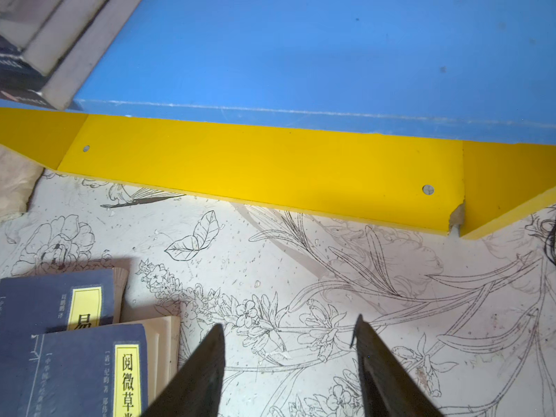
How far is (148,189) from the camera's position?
301mm

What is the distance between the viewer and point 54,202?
1.079 feet

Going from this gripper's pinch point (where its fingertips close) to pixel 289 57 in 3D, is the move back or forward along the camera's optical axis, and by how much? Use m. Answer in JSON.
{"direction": "forward", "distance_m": 0.030}

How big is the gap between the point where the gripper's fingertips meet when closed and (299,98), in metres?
0.102

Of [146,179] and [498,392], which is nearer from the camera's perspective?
[498,392]

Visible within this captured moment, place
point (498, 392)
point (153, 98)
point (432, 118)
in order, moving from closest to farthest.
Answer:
point (432, 118), point (153, 98), point (498, 392)

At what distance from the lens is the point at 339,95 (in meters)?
0.111

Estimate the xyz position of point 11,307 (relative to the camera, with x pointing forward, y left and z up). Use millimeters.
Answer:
(250, 265, -92)

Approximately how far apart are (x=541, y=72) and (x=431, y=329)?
0.175 meters

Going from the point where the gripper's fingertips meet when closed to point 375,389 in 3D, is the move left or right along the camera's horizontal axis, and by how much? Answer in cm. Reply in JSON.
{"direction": "right", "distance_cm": 2.9}

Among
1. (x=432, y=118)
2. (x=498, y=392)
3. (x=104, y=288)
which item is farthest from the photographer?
(x=104, y=288)

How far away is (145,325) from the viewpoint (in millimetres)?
216

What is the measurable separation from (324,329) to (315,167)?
0.147 metres

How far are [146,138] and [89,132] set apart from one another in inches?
3.80

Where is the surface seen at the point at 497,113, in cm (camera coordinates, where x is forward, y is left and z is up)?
(9.0, -9.0, 3.6)

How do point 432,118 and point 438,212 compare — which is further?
point 438,212

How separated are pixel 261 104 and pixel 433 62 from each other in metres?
0.083

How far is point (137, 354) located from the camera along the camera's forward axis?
0.209 m

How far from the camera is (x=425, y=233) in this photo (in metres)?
0.212

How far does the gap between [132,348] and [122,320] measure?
53 millimetres

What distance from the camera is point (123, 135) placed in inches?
12.93

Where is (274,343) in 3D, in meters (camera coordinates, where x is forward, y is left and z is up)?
(0.211, 0.003, -0.112)

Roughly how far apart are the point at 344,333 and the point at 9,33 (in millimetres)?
275

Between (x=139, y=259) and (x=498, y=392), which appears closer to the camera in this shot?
(x=498, y=392)

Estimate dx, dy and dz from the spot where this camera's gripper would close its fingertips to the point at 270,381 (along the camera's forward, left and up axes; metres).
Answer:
(0.107, 0.010, -0.088)

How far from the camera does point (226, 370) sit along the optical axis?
21.3 centimetres

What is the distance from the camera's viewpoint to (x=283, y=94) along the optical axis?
11.8cm
